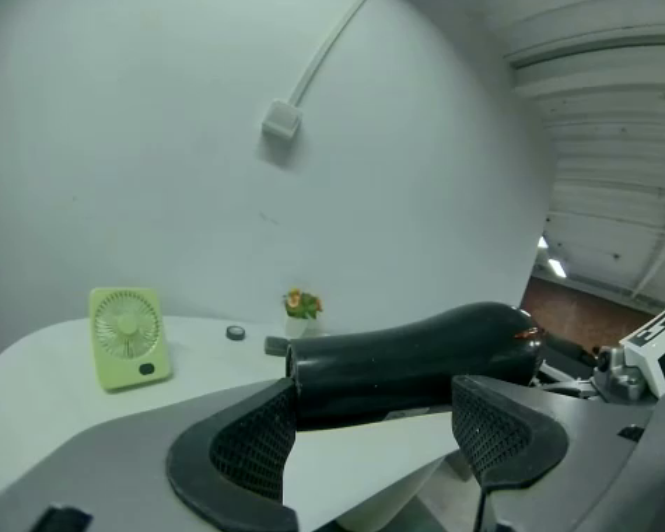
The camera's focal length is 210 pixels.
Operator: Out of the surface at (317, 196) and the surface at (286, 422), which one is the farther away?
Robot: the surface at (317, 196)
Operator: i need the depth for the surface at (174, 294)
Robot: 54.0 centimetres
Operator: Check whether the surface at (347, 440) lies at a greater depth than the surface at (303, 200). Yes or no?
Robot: no
